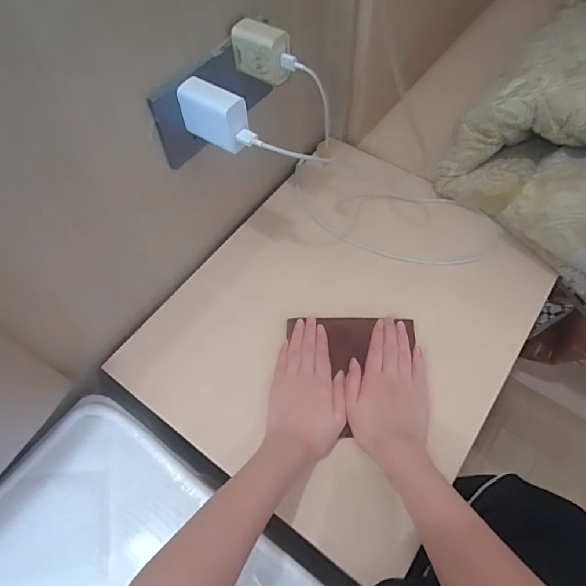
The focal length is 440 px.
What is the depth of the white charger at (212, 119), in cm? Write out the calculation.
Edges: (176, 95), (248, 128)
Physical size: about 7.8 cm
Apparent size = sqrt((248 - 176)^2 + (128 - 95)^2) = 79 px
Distance from the camera = focal length * physical size / apparent size = 440 * 7.8 / 79 = 43.4 cm
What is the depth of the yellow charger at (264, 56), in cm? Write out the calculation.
Edges: (262, 22), (263, 81)
Physical size: about 6.1 cm
Apparent size = sqrt((263 - 262)^2 + (81 - 22)^2) = 59 px
Distance from the camera = focal length * physical size / apparent size = 440 * 6.1 / 59 = 45.5 cm
